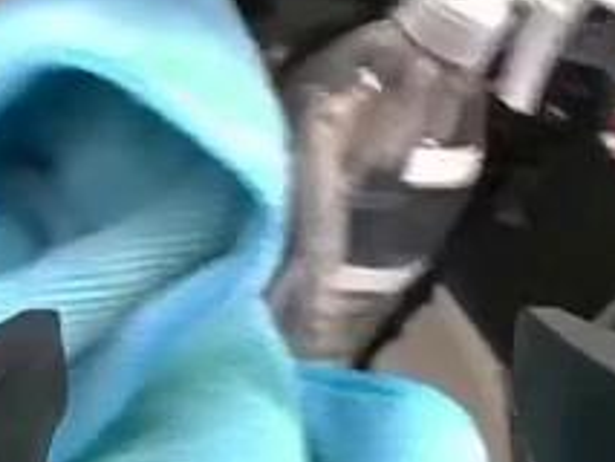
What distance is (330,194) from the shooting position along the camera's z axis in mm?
342

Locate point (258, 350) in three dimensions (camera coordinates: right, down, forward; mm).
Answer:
(-11, 26, 207)

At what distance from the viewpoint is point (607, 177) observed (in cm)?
206.0

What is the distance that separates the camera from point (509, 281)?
2.25 m

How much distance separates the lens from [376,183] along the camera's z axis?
13.19 inches

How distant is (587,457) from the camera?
0.09m

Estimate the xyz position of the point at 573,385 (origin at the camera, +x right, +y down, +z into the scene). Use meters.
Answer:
(0.026, 0.015, 0.096)

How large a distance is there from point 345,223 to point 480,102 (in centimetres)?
6.3

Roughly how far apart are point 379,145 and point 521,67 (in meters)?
0.05

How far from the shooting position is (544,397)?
10.2 centimetres

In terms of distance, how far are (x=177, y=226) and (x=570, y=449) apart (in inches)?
3.71

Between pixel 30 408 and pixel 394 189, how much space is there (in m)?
0.25

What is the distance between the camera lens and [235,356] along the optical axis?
20.2 centimetres

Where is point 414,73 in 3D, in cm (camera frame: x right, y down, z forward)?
(3.6, -5.4, 32.8)

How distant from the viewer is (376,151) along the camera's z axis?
33.2cm

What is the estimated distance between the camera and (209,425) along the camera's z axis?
191 mm
